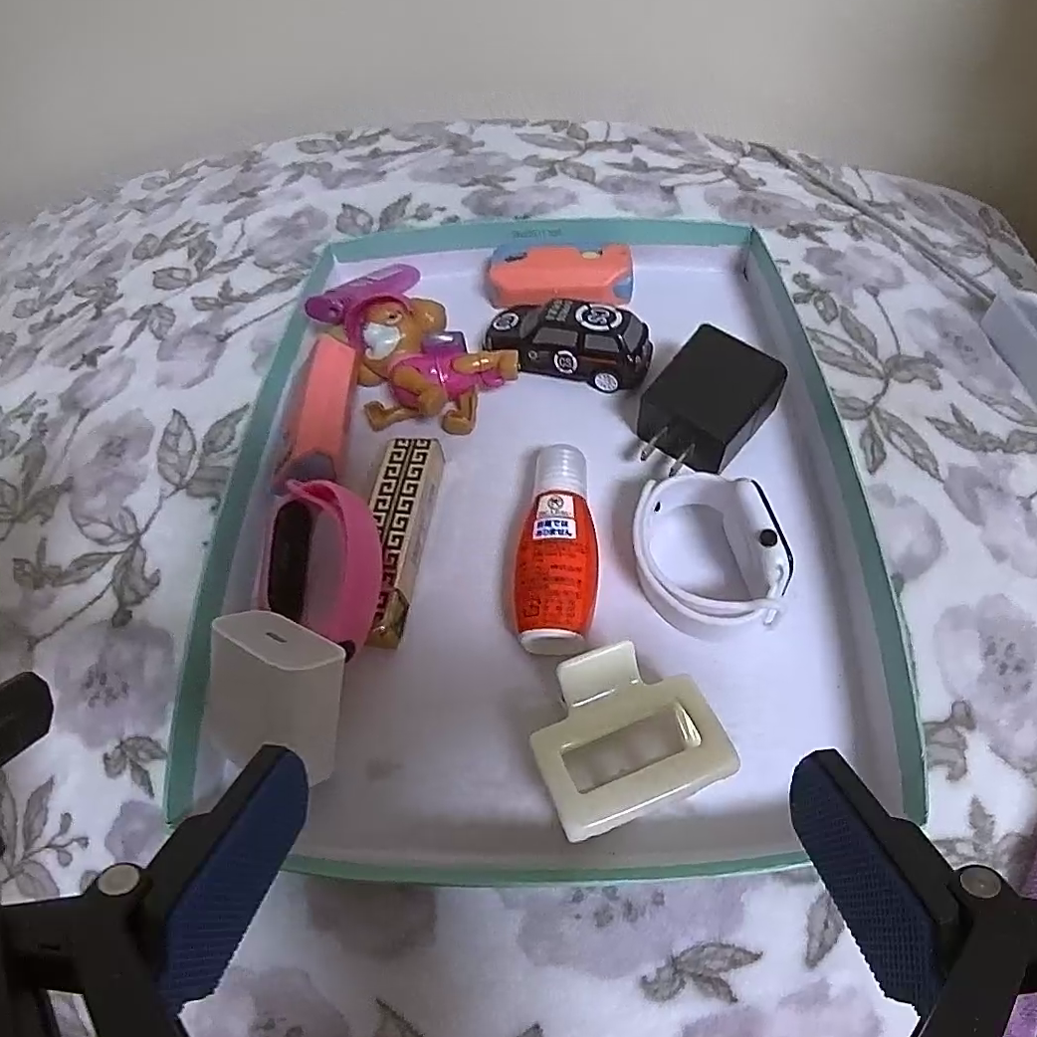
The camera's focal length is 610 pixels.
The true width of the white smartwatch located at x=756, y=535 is 48 mm.
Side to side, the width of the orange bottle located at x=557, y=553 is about 27 mm.
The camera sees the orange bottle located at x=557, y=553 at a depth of 196 mm.
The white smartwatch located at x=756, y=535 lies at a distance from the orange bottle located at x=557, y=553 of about 63 mm.
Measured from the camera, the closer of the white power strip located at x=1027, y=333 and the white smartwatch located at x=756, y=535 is the white smartwatch.
